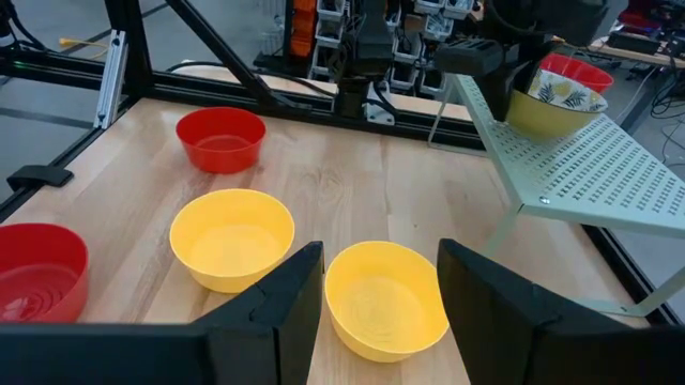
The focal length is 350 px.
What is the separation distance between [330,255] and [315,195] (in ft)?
0.341

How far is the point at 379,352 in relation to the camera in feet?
0.920

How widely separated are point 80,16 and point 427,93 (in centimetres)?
287.9

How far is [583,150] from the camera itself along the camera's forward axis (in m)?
0.403

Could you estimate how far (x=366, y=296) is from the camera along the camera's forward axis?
361 mm

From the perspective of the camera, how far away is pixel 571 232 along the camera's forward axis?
1.635 ft

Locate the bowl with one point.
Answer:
(557, 102)

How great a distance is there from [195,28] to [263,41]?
2303 millimetres

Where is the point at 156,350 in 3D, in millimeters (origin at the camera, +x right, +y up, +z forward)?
(-19, -16, 35)

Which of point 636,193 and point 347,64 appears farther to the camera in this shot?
point 347,64

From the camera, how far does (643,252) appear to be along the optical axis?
46.7 centimetres

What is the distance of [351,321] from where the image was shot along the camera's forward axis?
33.7 cm

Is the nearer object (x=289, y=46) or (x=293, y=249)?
(x=293, y=249)

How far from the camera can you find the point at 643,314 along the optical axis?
0.396 m

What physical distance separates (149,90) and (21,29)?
0.822ft

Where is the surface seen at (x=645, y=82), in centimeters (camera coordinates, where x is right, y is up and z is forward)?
(205.9, 76.0, 233.3)

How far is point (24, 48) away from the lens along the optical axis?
1.939ft
